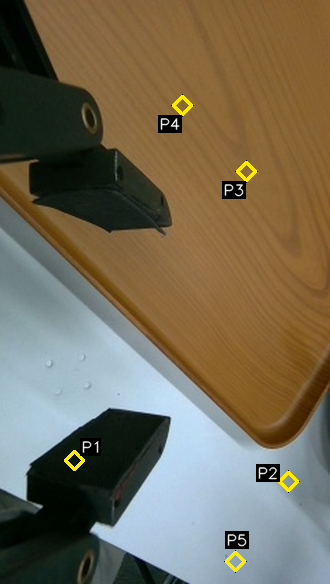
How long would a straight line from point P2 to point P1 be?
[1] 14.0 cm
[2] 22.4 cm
[2] 22.4 cm

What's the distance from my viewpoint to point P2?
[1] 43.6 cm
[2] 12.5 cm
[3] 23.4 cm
[3] 23.4 cm

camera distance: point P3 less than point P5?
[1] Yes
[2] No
[1] Yes

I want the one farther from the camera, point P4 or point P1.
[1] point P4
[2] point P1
[1] point P4

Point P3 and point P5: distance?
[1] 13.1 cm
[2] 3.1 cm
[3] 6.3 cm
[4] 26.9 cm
[4] 26.9 cm

